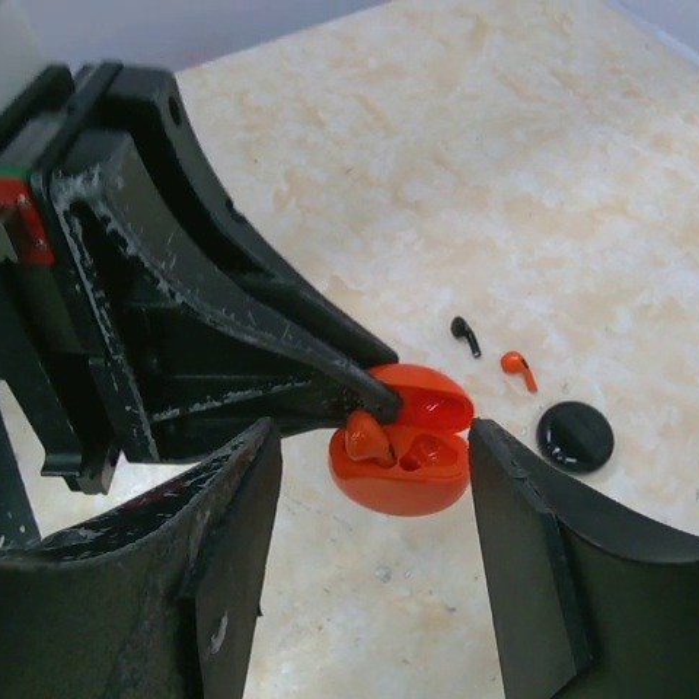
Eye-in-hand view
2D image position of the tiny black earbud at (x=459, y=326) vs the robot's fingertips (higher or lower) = higher
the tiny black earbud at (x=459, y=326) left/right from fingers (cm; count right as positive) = 5.2
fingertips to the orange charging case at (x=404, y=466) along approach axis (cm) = 1.2
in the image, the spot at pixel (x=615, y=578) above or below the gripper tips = below
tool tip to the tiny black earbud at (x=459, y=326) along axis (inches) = 7.8
